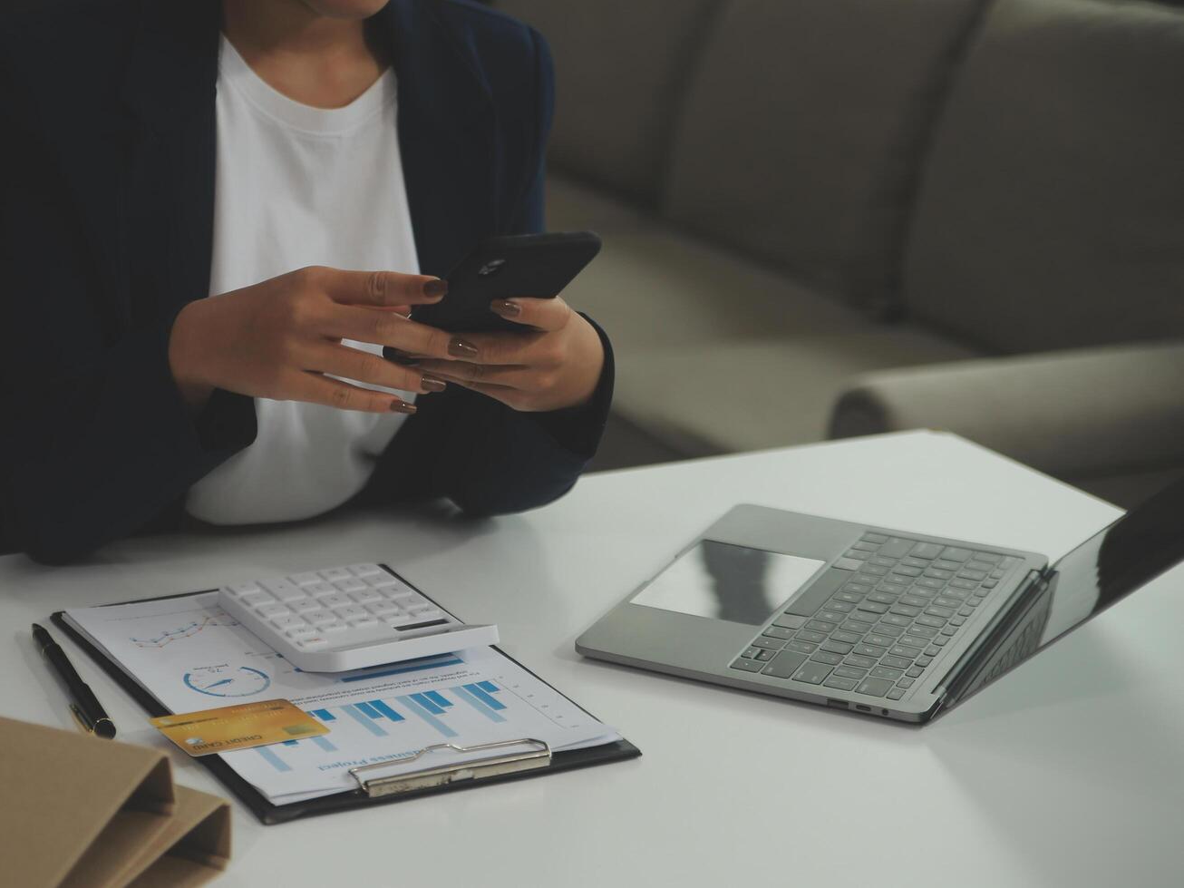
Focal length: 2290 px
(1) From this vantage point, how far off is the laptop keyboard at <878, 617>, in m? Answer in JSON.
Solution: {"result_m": 1.463}
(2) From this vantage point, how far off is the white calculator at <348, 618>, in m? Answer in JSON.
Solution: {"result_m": 1.400}
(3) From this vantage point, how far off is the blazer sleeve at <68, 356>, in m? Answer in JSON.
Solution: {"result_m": 1.568}
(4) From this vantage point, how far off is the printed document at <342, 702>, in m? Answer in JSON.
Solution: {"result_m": 1.325}
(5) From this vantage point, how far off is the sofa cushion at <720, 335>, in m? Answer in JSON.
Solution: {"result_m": 3.036}
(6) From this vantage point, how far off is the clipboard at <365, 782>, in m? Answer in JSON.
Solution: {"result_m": 1.239}
